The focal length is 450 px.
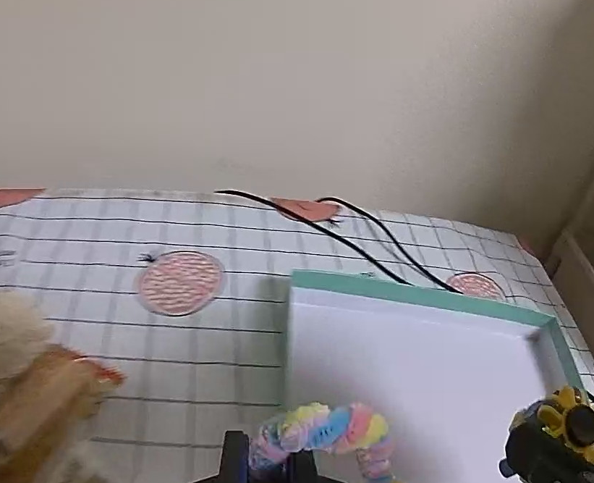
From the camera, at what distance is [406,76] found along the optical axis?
1.332 feet

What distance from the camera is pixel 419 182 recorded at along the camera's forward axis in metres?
0.483

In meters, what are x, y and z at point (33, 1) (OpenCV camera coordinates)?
(-0.222, -0.229, 0.305)

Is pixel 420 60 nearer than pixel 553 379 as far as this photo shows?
No

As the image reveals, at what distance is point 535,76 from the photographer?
0.409 meters

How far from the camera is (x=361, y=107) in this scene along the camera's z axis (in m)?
0.423

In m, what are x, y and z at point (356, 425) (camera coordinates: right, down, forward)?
(0.017, 0.049, 0.113)

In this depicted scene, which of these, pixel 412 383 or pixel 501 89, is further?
pixel 501 89

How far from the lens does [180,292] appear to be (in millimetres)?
310

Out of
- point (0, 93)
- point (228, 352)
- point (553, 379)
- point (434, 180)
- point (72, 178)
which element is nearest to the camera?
point (228, 352)

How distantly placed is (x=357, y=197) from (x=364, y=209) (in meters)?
0.044

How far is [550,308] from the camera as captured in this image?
1.298ft

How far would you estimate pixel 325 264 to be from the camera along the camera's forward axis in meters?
0.367

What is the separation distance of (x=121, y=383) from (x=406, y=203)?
1.211 feet

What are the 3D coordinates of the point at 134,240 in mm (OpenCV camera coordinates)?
(-131, -4, 344)

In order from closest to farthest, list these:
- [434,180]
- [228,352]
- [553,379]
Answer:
[228,352] → [553,379] → [434,180]

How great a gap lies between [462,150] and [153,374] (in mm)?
387

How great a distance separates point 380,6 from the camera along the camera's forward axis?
1.179 feet

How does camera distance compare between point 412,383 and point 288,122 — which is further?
point 288,122

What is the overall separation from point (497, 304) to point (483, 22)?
0.889ft

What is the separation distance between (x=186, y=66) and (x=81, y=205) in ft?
0.516

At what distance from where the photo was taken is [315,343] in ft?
0.957

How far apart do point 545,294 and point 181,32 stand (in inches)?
16.92
